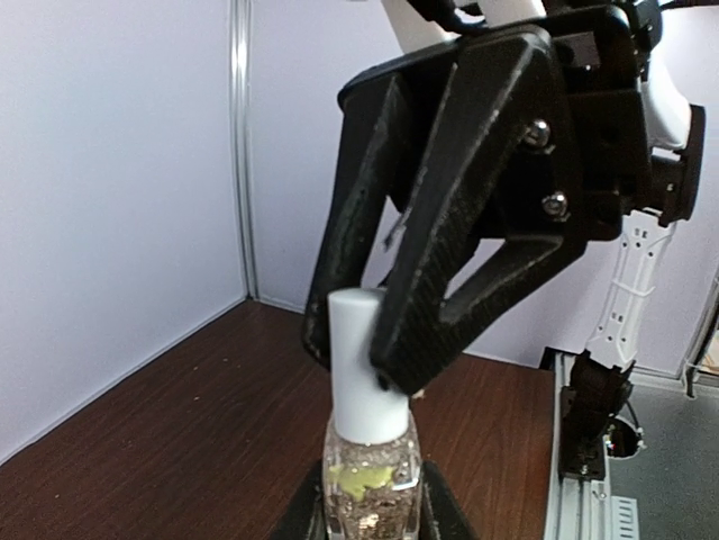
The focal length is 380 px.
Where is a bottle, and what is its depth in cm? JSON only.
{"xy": [373, 458], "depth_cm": 7.1}
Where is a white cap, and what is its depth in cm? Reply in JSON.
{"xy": [371, 413], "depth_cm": 7.1}
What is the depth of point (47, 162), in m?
0.416
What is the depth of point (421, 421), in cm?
53.4
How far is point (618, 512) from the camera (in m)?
0.346
